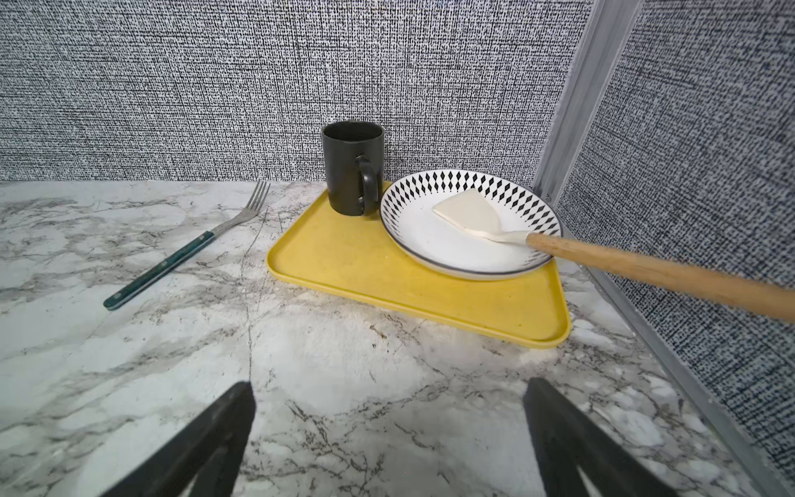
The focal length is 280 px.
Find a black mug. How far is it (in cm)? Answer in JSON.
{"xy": [352, 165], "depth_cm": 33.9}
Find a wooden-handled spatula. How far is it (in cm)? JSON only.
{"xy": [645, 271], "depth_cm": 19.6}
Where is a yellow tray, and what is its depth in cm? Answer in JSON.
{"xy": [369, 266], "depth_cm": 31.2}
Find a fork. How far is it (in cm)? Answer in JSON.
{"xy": [180, 254], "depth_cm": 31.5}
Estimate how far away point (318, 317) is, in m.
0.26
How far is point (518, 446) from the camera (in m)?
0.19
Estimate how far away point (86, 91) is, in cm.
40.8
